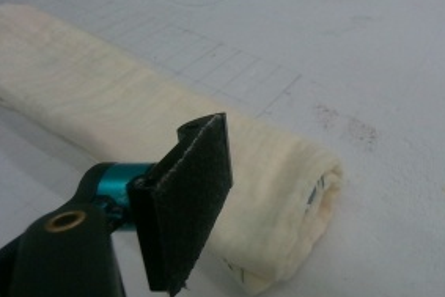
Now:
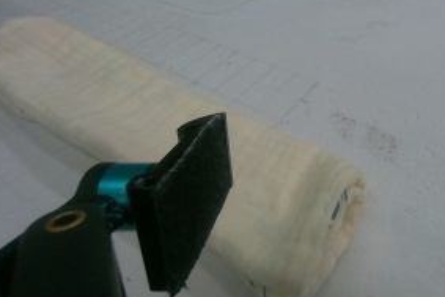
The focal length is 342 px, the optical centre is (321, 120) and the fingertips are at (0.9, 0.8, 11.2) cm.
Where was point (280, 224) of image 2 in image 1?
[259, 209]
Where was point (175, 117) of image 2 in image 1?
[157, 106]
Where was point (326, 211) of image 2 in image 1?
[302, 196]
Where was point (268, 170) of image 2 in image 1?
[248, 158]
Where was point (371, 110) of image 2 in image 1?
[353, 102]
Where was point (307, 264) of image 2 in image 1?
[282, 246]
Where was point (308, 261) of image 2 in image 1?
[284, 243]
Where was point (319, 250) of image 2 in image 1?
[295, 233]
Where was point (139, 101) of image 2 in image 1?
[121, 90]
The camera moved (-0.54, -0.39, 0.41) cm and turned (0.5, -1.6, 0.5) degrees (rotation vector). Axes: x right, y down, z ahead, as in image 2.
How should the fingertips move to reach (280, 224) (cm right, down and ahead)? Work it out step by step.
Match in image 1: (259, 209)
Lens distortion: small
Corrected for the turn = (259, 209) rotated by (-0.5, 1.6, -0.5) degrees = (269, 212)
Shift in y = 212 − 224 = -12 px
Pixels from centre = 212 − 120 = 92 px
Depth = (focal length × move down − pixels from centre × move ahead) ÷ shift = (342 × (-0.39) − 92 × 0.41) ÷ (-12) = (-133.38 − 37.72) ÷ (-12) = -171.1 ÷ (-12) = 14.3 cm
Right of the camera = (x − centre x) × depth ÷ focal length = (280 − 321) × 14.3 ÷ 342 = -1.7 cm
Down from the camera = (y − centre y) × depth ÷ focal length = (224 − 120) × 14.3 ÷ 342 = 4.3 cm
From the fingertips = (right, down, depth) − fingertips = (-1.7, 4.3, 14.3) − (0.9, 0.8, 11.2) = (-2.6, 3.5, 3.1) cm
Is that point where the fingertips would close? no
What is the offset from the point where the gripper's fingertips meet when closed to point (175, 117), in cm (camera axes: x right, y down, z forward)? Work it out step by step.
Match in image 1: (157, 106)
Lens distortion: small
Corrected for the turn = (157, 106) rotated by (-0.5, 1.6, -0.5) degrees = (169, 111)
Shift in x = 169 − 175 = -6 px, too small to triangulate
Estimated depth ≈ 19.5 cm
Right of the camera = (x − centre x) × depth ÷ focal length = (175 − 321) × 19.5 ÷ 342 = -8.3 cm
Down from the camera = (y − centre y) × depth ÷ focal length = (117 − 120) × 19.5 ÷ 342 = -0.2 cm
From the fingertips = (right, down, depth) − fingertips = (-8.3, -0.2, 19.5) − (0.9, 0.8, 11.2) = (-9.2, -1.0, 8.3) cm
Is that point where the fingertips would close? no
